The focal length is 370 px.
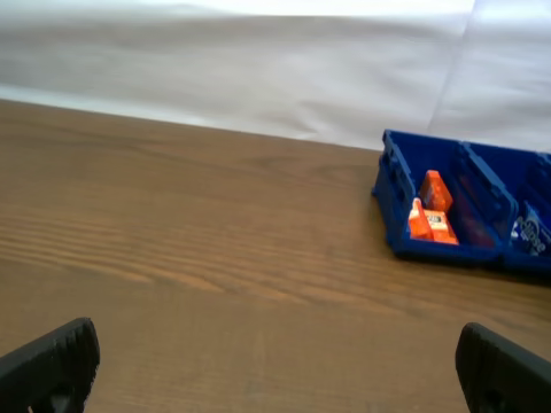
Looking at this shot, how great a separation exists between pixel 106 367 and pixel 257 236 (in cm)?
18.7

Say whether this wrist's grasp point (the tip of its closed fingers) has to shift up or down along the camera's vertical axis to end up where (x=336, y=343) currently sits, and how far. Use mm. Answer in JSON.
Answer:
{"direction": "down", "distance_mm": 71}

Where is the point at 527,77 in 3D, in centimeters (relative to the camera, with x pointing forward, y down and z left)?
(53.7, -18.6, -36.3)

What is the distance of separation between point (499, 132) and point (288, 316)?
483 mm

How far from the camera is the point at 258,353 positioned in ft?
0.906

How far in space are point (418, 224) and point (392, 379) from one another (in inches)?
7.14

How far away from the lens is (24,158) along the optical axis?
1.533 feet

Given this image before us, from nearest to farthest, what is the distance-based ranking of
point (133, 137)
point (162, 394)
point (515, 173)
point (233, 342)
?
point (162, 394)
point (233, 342)
point (515, 173)
point (133, 137)

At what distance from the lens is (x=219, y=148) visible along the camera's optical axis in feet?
1.811

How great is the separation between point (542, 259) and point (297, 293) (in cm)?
24.5

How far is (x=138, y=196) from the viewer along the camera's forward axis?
42.8 cm

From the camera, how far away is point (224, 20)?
1.718ft

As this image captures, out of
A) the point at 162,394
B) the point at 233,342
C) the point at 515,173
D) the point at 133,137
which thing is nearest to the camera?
the point at 162,394

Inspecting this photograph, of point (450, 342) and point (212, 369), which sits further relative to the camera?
point (450, 342)

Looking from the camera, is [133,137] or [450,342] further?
[133,137]

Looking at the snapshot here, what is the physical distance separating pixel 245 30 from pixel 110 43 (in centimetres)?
20.4

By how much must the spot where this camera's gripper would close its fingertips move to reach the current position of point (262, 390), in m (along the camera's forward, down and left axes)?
(0.156, 0.090, 0.008)

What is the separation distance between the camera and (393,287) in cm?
35.1

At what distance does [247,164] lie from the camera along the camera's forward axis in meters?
0.520

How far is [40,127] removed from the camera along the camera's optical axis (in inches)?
21.43

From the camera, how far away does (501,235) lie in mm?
362

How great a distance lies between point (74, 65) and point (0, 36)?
4.44 inches

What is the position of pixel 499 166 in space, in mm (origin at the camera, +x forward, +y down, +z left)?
(482, -51, -289)

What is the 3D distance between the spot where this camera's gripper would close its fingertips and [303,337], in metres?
0.209

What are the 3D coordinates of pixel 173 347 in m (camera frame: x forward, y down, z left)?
(0.273, 0.104, 0.075)

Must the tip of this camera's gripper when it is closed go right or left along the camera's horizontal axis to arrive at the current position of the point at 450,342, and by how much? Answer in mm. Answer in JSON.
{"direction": "right", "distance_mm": 145}

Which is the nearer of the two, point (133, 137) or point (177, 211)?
point (177, 211)
